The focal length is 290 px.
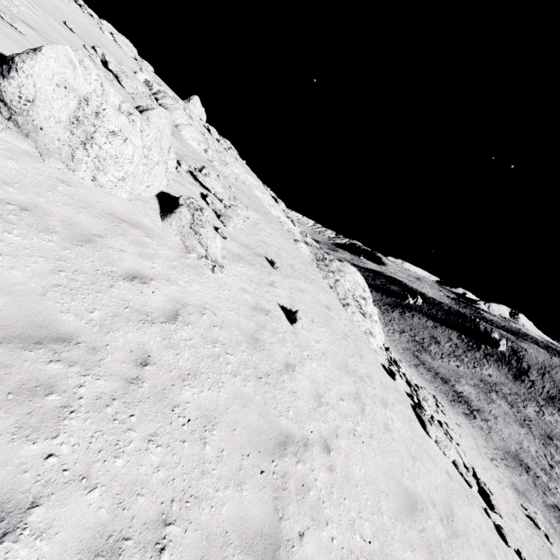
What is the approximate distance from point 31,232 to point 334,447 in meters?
7.22

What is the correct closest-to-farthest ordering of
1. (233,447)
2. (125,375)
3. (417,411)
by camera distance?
(125,375)
(233,447)
(417,411)

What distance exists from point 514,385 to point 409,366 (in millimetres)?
31266

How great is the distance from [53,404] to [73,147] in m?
6.04

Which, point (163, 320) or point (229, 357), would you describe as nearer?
point (163, 320)

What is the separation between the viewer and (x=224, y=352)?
6.15 meters

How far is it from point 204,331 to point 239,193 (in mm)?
14193

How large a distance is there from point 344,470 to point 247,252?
8184 millimetres

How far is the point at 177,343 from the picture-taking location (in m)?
5.43

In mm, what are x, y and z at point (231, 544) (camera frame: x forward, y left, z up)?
(3487, 585, -3211)

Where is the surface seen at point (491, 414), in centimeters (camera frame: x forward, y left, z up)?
(4121, -3057, -1950)

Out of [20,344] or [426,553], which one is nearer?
[20,344]

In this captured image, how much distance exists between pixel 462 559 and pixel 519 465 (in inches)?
1386

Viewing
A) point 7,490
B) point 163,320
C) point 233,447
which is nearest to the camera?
point 7,490

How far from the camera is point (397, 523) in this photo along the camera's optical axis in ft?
19.4

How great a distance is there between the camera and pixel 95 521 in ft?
9.42

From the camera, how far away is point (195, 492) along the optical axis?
12.1ft

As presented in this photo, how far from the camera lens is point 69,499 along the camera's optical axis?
2.87 meters

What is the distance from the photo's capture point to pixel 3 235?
179 inches

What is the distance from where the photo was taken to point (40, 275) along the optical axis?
4501mm

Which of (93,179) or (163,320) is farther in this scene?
(93,179)

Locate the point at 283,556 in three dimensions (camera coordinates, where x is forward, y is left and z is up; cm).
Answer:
(379, -4, -367)

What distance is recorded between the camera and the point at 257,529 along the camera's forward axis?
3823mm
